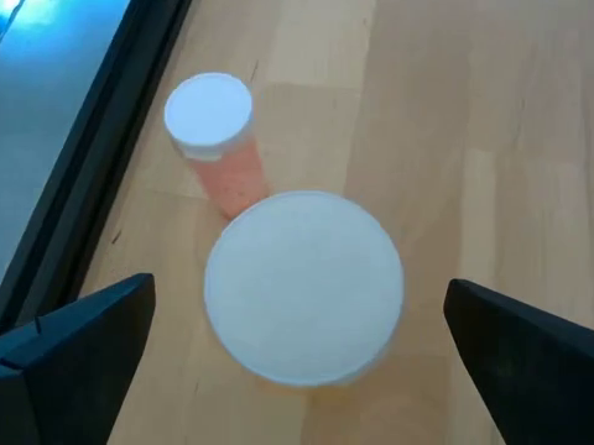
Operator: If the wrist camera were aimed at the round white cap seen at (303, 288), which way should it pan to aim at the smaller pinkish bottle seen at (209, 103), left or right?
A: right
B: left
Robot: B: left
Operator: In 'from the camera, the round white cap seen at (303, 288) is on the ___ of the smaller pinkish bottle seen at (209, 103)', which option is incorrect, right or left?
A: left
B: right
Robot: A: left
